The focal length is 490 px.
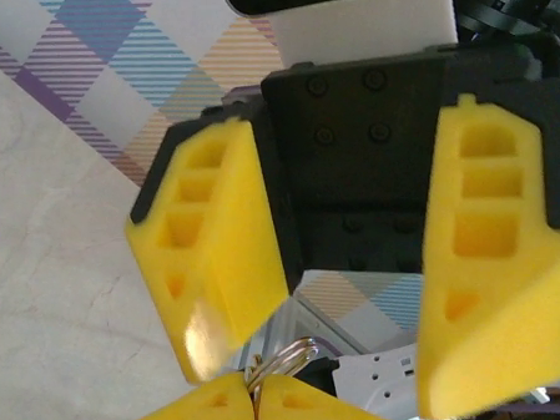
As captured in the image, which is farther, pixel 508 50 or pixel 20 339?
pixel 20 339

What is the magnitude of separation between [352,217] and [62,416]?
365mm

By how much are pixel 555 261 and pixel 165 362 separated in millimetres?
492

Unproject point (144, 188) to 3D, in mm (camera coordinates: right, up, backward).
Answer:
(-34, 5, -121)

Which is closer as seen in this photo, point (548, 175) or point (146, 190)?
point (548, 175)

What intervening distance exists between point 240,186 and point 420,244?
6.3 cm

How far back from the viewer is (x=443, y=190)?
0.305 feet

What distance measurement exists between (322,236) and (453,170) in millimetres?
70

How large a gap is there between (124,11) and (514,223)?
0.64 metres

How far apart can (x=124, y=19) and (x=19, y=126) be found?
19.0cm

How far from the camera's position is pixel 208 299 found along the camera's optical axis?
3.98 inches

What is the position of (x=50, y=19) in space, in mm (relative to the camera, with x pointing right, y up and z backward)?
(-301, 251, -628)

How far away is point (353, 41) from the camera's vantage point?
5.37 inches

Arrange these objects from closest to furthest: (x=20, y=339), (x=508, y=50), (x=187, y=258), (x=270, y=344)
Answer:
(x=187, y=258)
(x=508, y=50)
(x=20, y=339)
(x=270, y=344)

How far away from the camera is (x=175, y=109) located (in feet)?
2.21

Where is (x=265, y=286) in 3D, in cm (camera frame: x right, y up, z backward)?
(-0.4, -2.1, -13.4)

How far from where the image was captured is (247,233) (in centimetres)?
12.3

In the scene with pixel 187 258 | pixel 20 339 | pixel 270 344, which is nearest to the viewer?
pixel 187 258

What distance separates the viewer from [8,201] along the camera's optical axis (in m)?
0.49

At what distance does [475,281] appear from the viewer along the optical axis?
0.261 feet

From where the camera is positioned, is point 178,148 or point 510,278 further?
point 178,148

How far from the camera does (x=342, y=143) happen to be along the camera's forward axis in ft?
0.47

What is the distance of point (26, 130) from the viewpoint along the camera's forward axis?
0.57m
